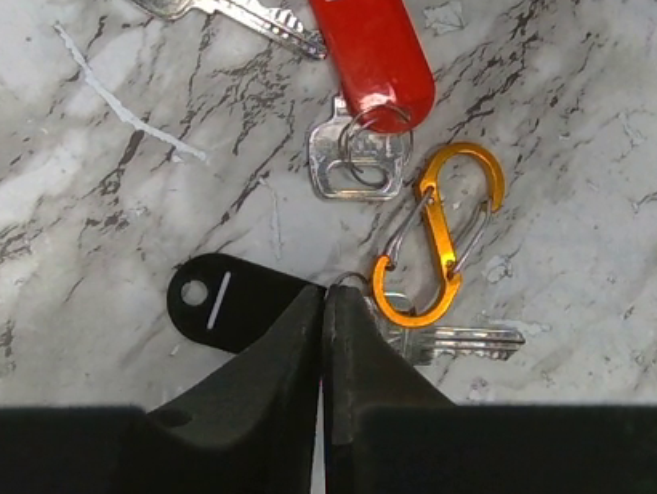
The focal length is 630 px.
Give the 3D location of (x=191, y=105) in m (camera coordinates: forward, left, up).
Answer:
(0.148, 0.032, 0.033)

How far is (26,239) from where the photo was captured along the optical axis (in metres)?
0.14

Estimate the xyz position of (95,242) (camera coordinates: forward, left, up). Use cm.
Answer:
(14.5, 5.3, 0.1)

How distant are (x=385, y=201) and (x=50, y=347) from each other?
86 millimetres

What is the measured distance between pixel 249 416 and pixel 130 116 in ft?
0.30

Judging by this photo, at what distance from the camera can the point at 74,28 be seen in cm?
14.0

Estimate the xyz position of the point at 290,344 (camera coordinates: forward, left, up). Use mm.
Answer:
(105, 6, -16)

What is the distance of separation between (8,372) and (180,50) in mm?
82

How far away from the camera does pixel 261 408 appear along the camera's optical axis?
7.8 centimetres

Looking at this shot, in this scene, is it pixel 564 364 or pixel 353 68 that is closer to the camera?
pixel 353 68

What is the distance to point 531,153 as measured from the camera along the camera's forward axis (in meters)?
0.17

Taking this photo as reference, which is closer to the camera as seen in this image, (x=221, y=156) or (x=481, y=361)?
(x=221, y=156)

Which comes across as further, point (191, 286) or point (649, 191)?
point (649, 191)

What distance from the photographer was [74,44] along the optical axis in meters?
0.14

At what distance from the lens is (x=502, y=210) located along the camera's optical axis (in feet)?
0.56

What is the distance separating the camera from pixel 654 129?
0.591 feet

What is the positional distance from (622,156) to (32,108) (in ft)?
0.51

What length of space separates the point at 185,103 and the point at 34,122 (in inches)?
1.29

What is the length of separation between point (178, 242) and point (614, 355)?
0.13m

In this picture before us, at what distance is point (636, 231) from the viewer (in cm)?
18.1

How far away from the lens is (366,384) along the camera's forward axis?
87 mm
